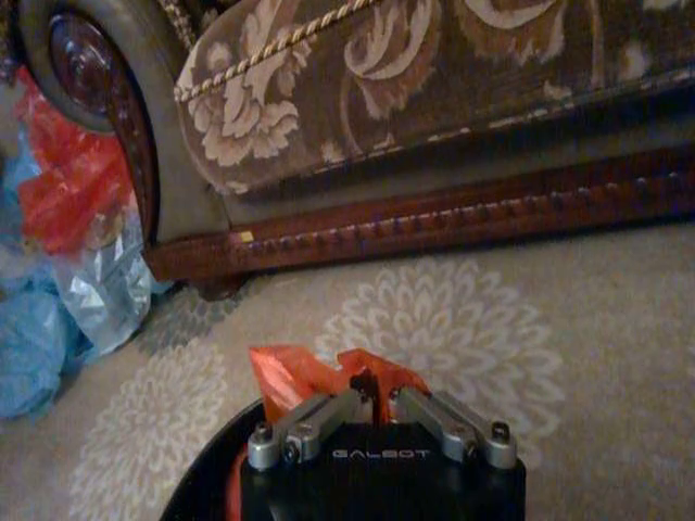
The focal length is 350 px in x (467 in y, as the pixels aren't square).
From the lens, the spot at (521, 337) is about 60.5 centimeters away.
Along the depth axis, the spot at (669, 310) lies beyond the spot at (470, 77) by 9.3 centimeters.
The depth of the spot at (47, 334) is 84.2 centimeters.
